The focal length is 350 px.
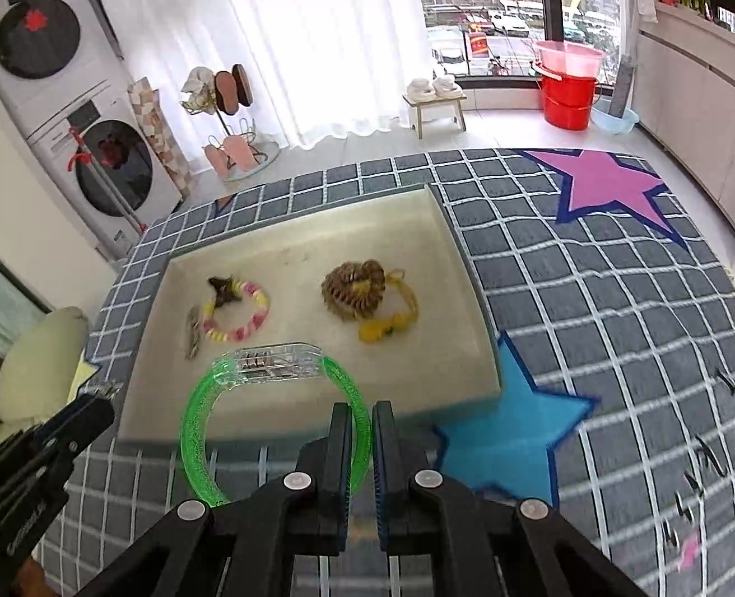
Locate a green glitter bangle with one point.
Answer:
[197, 432]

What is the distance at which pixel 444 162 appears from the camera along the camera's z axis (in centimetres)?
38.5

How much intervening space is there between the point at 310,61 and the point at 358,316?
66.04 inches

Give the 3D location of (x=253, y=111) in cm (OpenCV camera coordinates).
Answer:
(-60.7, -103.2, 161.3)

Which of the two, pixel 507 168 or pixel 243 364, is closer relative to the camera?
pixel 243 364

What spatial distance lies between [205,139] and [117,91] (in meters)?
0.643

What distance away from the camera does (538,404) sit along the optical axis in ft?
0.647

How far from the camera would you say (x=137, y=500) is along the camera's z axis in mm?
202

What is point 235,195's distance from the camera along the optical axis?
0.442 meters

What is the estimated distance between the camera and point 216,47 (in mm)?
1315

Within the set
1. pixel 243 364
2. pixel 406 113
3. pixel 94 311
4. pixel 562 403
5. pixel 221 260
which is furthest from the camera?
pixel 406 113

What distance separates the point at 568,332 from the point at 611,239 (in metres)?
0.125

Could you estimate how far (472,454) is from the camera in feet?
0.618

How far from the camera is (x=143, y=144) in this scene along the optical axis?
1383 mm

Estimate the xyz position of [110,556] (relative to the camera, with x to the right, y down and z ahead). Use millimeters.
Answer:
(-221, 215, 167)

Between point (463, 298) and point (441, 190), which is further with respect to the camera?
point (441, 190)

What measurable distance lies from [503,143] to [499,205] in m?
1.373

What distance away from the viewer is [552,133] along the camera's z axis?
1417 mm
